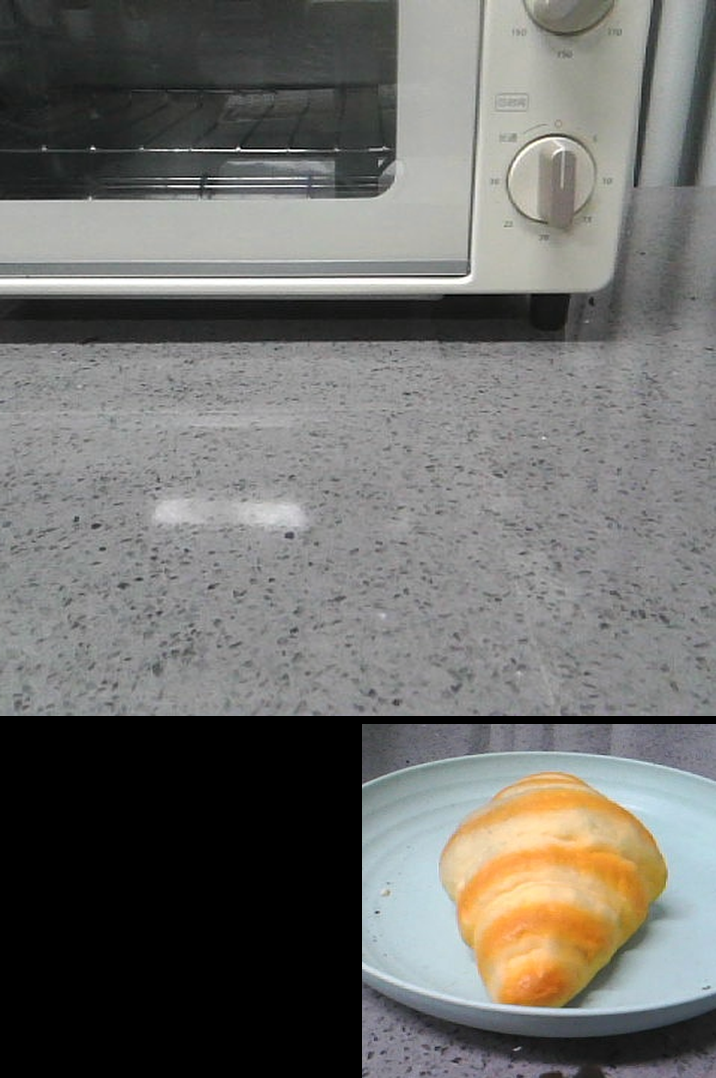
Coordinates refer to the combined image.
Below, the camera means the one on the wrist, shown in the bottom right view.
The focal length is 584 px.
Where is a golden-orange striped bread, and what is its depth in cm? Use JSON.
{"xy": [546, 884], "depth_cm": 19.4}
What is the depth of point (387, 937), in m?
0.226
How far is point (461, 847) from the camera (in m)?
0.218
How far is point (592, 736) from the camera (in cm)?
43.8
